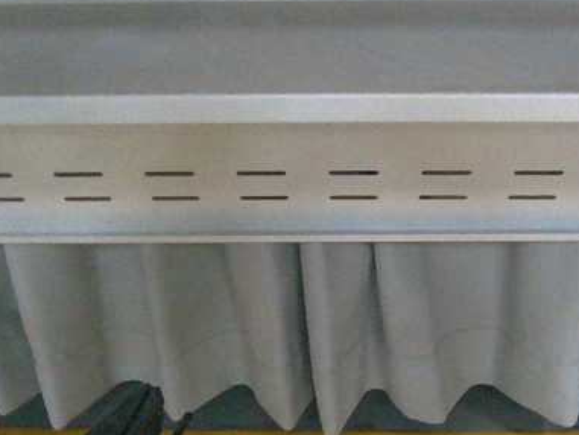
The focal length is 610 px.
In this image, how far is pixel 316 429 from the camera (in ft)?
2.74

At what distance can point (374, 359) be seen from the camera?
0.77 m

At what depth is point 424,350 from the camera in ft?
2.41

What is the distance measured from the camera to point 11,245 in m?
0.69

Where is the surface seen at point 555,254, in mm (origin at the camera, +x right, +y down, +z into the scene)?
(299, 42, 658)

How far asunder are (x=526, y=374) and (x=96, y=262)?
21.20 inches

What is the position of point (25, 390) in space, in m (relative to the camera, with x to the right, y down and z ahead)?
(-0.356, 0.234, 0.830)

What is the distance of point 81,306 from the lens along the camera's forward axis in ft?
2.50

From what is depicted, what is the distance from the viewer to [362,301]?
0.73m

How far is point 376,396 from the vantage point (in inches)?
32.93

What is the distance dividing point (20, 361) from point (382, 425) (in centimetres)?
49.8

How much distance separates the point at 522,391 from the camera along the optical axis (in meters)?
0.69

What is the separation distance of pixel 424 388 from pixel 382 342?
0.08 m

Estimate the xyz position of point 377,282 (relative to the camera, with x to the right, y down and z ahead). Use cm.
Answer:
(10.5, 7.7, 71.2)

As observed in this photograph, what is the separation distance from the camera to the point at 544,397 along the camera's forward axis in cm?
65.5

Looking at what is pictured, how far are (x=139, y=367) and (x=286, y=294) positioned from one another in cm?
22.9

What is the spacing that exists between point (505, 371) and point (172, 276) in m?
0.42

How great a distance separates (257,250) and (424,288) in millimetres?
213
